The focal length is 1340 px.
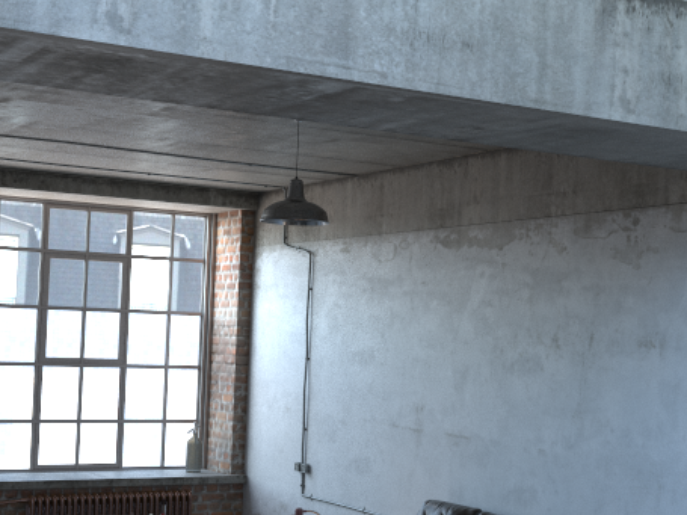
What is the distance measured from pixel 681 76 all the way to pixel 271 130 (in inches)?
168

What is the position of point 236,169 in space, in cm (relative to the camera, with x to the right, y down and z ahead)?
(-101, -83, 1280)

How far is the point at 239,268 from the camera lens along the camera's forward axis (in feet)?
48.0

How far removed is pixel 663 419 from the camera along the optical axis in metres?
8.86

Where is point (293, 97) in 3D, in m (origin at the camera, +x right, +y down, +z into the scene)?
(-0.23, -0.74, 6.24)

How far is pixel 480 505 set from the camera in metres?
10.7

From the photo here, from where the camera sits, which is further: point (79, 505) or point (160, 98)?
point (79, 505)

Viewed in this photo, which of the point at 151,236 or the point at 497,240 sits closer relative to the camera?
the point at 497,240

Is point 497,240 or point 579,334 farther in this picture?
point 497,240

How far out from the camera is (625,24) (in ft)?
21.4

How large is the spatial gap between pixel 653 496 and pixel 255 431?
6.25 metres

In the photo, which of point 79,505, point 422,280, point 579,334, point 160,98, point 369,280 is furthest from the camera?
point 79,505

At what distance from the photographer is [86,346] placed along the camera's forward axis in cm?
1459

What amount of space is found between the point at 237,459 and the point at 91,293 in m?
2.39

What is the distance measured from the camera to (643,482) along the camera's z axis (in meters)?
8.99

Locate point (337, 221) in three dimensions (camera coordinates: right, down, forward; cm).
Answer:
(-5, -35, 1307)

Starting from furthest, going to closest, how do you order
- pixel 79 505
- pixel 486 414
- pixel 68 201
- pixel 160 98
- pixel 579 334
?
pixel 68 201
pixel 79 505
pixel 486 414
pixel 579 334
pixel 160 98

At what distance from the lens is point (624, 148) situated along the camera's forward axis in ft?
24.2

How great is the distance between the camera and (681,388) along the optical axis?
8.72 meters

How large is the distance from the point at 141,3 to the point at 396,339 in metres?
6.97

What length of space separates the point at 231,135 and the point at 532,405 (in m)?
3.16

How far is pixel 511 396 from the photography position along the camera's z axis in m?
10.4

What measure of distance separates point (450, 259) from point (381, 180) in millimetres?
1438
